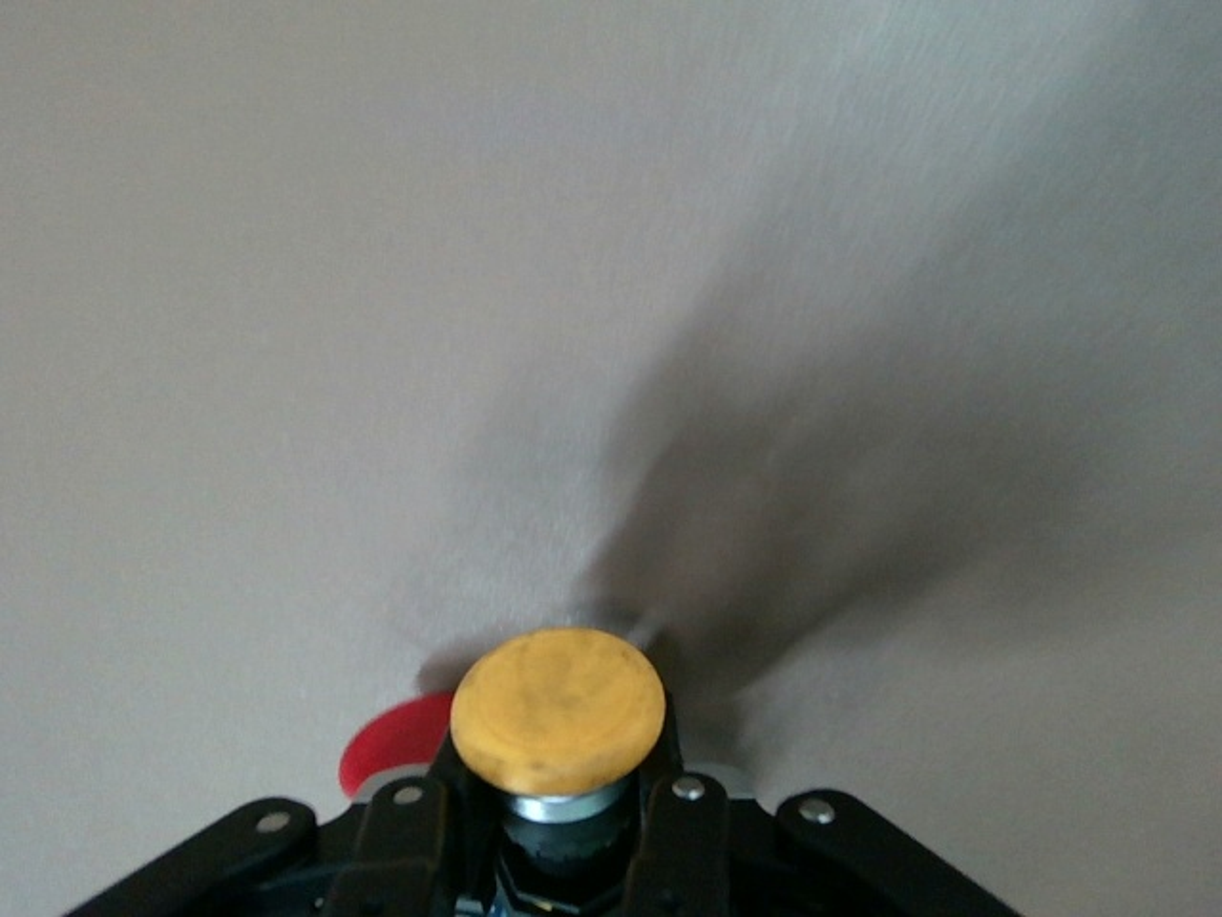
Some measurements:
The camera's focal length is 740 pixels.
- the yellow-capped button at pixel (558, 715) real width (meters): 0.036
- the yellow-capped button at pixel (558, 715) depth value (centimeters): 12.3
